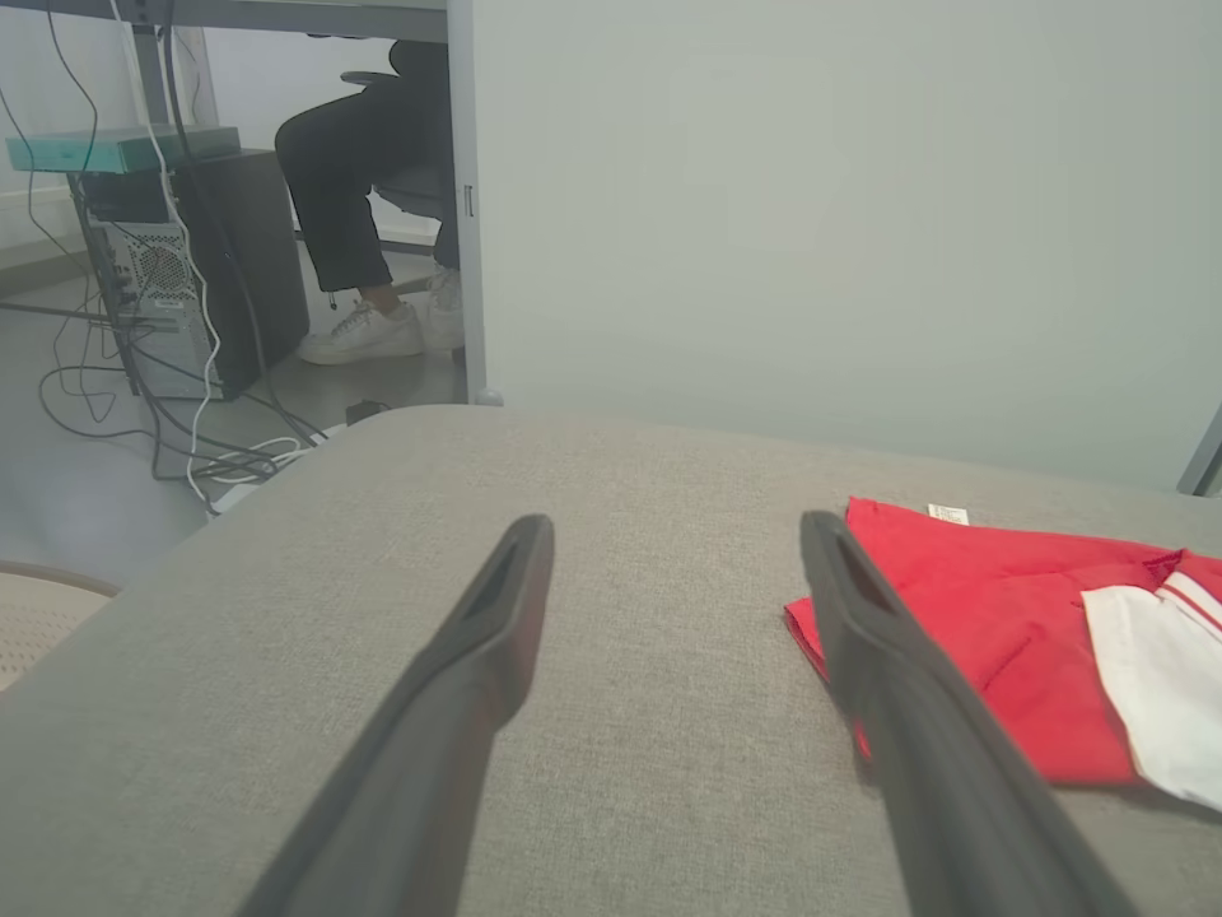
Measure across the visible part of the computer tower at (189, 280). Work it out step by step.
Physical size: about 43.6 cm
Opposite edges: (103, 295), (299, 262)
Size in pixels = sqrt((299 - 103)^2 + (295 - 262)^2) = 199 px
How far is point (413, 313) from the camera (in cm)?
174.6
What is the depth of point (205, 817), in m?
0.22
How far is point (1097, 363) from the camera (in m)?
0.79
